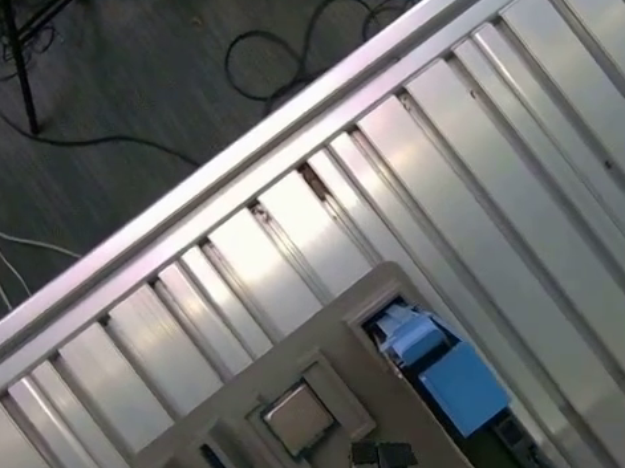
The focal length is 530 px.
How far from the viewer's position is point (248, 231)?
1.121 ft

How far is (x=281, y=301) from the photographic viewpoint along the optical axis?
0.34 meters

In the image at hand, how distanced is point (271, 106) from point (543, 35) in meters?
0.91

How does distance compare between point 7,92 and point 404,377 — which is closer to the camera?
point 404,377

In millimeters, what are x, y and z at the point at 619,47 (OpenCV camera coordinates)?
(202, -124, 340)

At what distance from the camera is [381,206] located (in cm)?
33.9

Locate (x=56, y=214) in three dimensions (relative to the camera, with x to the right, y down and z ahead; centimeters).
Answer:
(-57.2, -4.3, 121.4)

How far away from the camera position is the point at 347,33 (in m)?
1.22

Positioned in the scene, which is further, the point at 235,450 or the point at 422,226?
the point at 422,226

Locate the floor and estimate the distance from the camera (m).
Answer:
(124,60), 1.233 m

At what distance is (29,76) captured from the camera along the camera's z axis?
1238mm

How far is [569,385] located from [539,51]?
219 millimetres

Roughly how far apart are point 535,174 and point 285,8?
1.03 metres

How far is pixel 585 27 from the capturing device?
0.34m

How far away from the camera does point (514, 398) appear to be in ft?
1.06

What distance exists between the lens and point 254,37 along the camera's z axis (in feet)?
4.02

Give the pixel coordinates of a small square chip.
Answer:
(297,419)

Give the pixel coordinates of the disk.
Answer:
[461, 382]

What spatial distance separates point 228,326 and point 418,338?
0.622ft

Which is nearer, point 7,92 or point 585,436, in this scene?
point 585,436
